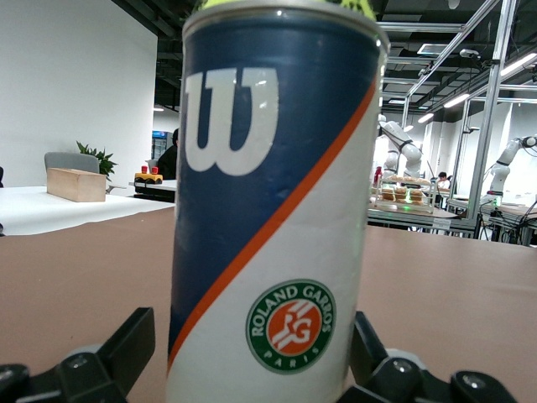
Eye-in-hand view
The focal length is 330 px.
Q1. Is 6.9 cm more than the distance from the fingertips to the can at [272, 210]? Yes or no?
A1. No.

